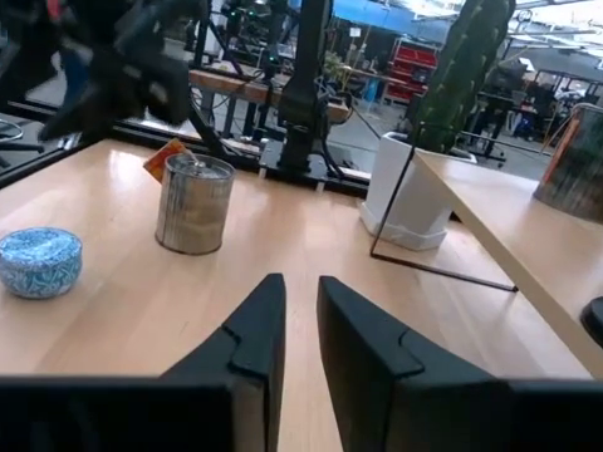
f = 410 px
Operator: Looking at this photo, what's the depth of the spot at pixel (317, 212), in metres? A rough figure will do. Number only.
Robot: 0.64
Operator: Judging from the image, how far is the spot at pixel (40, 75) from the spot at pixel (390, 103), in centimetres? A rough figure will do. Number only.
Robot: 389
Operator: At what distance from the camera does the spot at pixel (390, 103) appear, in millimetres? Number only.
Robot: 3913
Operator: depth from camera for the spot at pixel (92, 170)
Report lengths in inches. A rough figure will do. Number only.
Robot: 22
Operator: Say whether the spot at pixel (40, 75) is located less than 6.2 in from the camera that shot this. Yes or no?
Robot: No.
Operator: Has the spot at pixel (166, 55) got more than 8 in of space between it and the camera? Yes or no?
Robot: Yes.
